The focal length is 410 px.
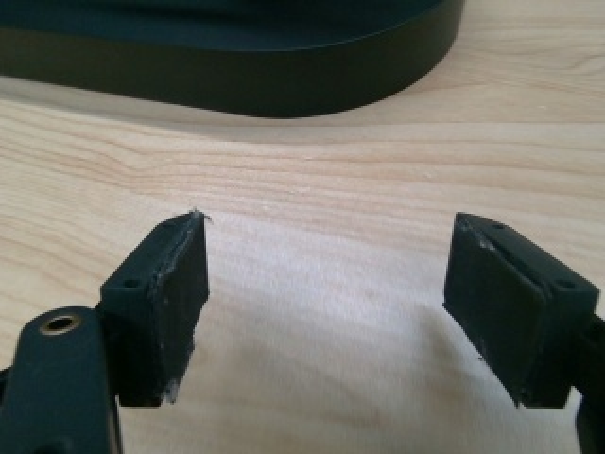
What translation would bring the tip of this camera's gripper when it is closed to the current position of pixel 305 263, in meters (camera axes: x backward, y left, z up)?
(-0.015, 0.006, -0.003)

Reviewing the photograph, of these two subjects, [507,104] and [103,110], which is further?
[103,110]

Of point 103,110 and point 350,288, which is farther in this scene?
point 103,110

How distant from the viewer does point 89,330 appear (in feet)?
0.21

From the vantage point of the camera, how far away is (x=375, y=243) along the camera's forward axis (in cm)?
12.9

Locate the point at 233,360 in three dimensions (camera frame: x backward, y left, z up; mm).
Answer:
(-112, 19, -37)

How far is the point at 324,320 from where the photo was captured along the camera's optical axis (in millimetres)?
117

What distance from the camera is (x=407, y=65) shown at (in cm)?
16.0

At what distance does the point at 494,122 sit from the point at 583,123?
0.03m

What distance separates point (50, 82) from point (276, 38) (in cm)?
11.0

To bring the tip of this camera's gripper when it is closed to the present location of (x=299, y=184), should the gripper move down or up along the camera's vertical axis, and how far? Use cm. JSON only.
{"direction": "up", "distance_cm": 2.4}

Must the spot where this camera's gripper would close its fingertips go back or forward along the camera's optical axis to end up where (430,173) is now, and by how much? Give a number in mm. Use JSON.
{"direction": "forward", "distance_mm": 30}

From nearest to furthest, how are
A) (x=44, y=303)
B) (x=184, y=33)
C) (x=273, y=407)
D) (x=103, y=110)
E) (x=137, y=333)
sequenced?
(x=137, y=333)
(x=273, y=407)
(x=44, y=303)
(x=103, y=110)
(x=184, y=33)

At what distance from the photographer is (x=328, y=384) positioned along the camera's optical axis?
0.11 metres

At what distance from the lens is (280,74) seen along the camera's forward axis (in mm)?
149

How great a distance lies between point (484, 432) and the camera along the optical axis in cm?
9.7

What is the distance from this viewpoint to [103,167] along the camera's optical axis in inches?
6.28

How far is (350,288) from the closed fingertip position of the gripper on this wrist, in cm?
1.5

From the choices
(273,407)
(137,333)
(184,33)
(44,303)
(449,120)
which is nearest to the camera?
(137,333)

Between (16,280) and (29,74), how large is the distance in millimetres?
114

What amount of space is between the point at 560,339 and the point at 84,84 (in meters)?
0.20

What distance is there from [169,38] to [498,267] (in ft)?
0.62

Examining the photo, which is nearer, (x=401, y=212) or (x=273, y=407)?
(x=273, y=407)

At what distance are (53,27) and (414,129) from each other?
0.20 metres

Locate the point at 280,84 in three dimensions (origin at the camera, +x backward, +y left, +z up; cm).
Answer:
(-15.2, 0.8, 5.3)

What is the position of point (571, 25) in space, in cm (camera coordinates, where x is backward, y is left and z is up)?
(-18.2, -11.9, 8.9)

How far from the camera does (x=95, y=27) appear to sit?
0.22 meters
